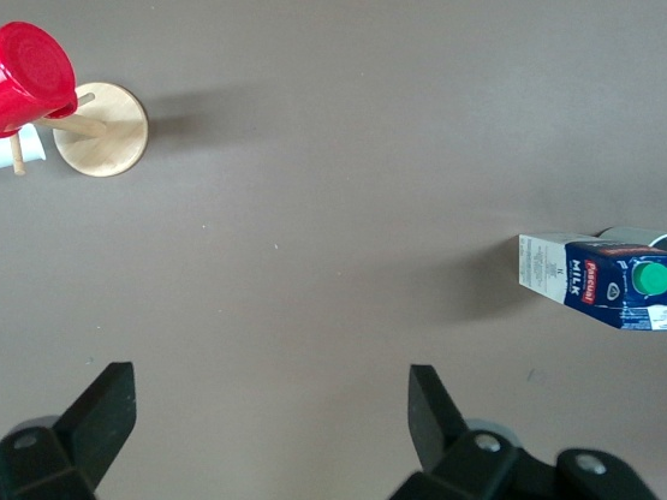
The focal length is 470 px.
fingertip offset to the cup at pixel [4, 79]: 0.197 m left, 0.143 m up and 0.171 m forward
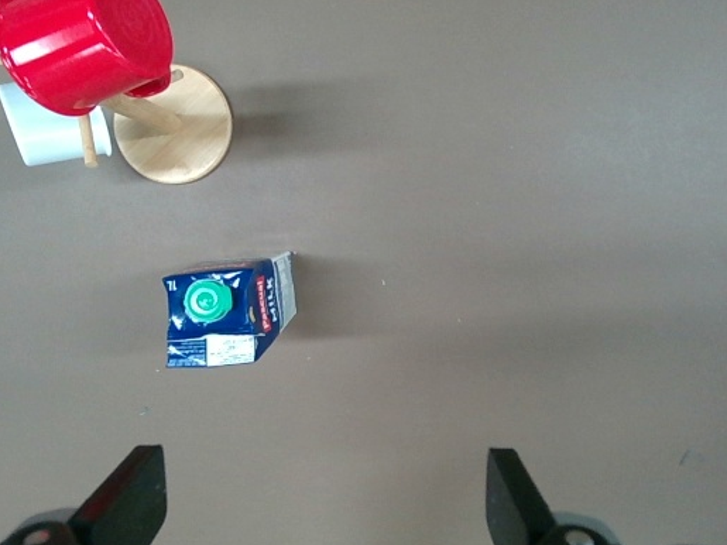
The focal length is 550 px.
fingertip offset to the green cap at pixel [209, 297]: 0.103 m left, 0.023 m up and 0.248 m forward
